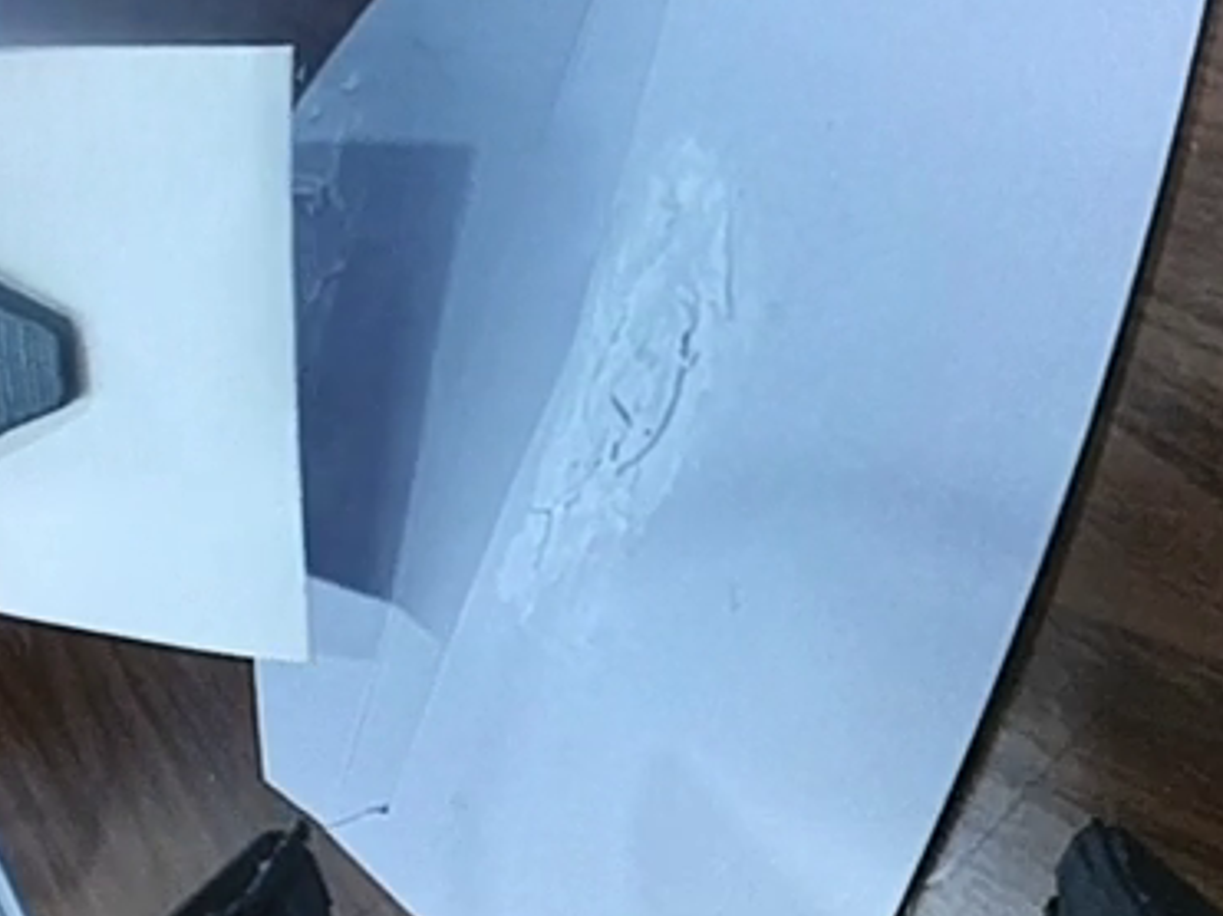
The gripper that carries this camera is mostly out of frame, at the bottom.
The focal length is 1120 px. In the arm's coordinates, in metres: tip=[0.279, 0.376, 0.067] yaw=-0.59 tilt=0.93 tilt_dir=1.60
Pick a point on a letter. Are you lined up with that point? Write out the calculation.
Letter: at (130, 347)
Going straight down, the gripper lands at: (941, 820)
Gap right in the picture ~ -0.105 m
Gap up in the picture ~ 0.069 m
Picture right, in the arm's axes = (cos(yaw), sin(yaw)) = (cos(-0.59), sin(-0.59)) = (0.831, -0.556)
Picture up, in the arm's axes = (-sin(yaw), cos(yaw)) = (0.556, 0.831)
Move = gap right * picture right + gap up * picture up = -0.105 * (0.831, -0.556) + 0.069 * (0.556, 0.831) = (-0.049, 0.116) m
New position = tip + move = (0.279, 0.376) + (-0.049, 0.116) = (0.230, 0.492) m
Length of the move = sqrt((-0.049)**2 + 0.116**2) = 0.126 m
Lined up (within 0.02 m)? 0.126 >= 0.02, so no
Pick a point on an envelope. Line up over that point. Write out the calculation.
Envelope: at (855, 347)
Going straight down, the gripper lands at: (941, 820)
Gap right in the picture ~ -0.009 m
Gap up in the picture ~ 0.065 m
Picture right, in the arm's axes = (cos(yaw), sin(yaw)) = (cos(-0.59), sin(-0.59)) = (0.831, -0.556)
Picture up, in the arm's axes = (-sin(yaw), cos(yaw)) = (0.556, 0.831)
Move = gap right * picture right + gap up * picture up = -0.009 * (0.831, -0.556) + 0.065 * (0.556, 0.831) = (0.029, 0.059) m
New position = tip + move = (0.279, 0.376) + (0.029, 0.059) = (0.308, 0.435) m
Length of the move = sqrt(0.029**2 + 0.059**2) = 0.066 m
Lined up to begin with (within 0.02 m)? 0.066 >= 0.02, so no
